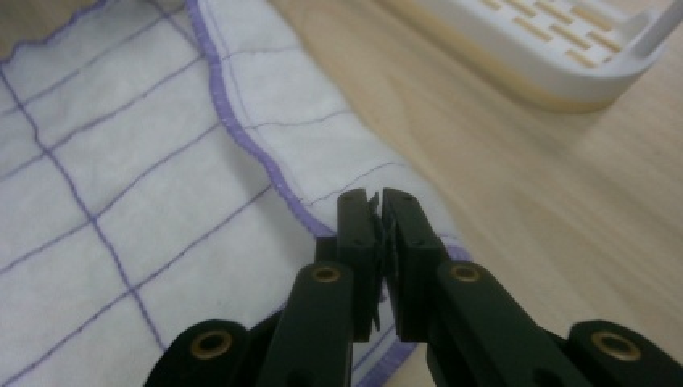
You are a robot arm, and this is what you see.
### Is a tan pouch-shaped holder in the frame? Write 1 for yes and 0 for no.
0

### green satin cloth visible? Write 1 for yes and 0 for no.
0

